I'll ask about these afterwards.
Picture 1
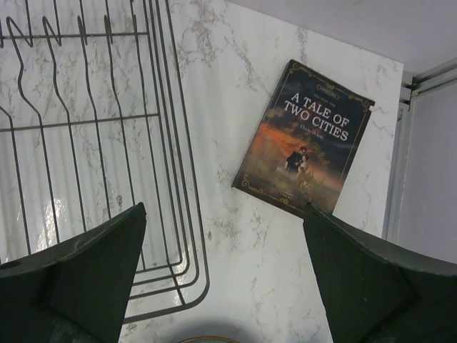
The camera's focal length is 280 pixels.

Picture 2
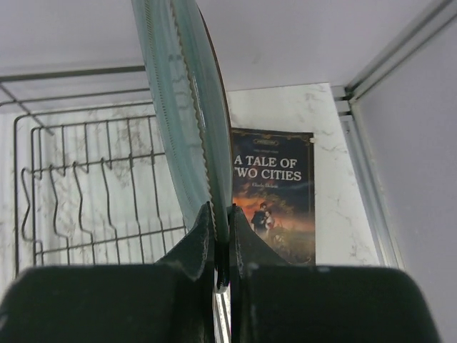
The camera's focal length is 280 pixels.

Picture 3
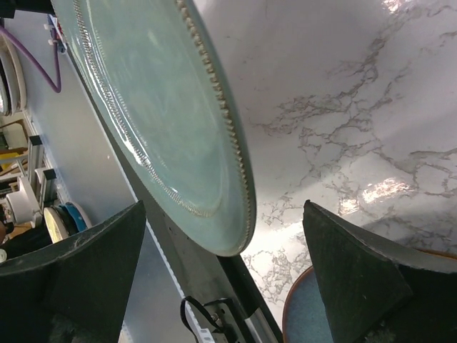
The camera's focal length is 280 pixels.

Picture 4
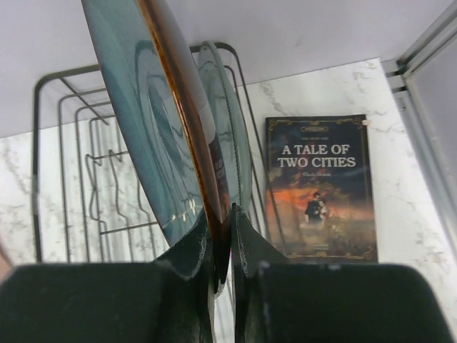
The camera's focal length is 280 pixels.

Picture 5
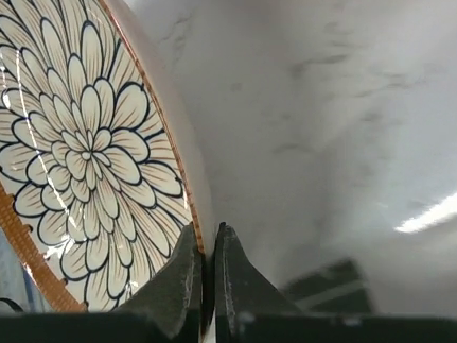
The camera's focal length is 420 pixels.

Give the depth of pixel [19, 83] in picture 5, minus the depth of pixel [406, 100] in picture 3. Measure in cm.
6.0 centimeters
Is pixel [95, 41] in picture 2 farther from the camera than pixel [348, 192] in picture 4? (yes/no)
No
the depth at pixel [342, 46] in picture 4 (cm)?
Roughly 40.9 centimeters
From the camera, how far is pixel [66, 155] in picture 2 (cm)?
Roughly 40.7 centimeters
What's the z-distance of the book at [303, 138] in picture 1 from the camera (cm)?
Roughly 40.4 centimeters
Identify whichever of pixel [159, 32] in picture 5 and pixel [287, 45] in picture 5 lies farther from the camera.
Pixel [159, 32] in picture 5
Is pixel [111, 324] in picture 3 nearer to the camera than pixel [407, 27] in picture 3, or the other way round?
Pixel [111, 324] in picture 3
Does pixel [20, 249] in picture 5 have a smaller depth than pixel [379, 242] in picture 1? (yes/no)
No
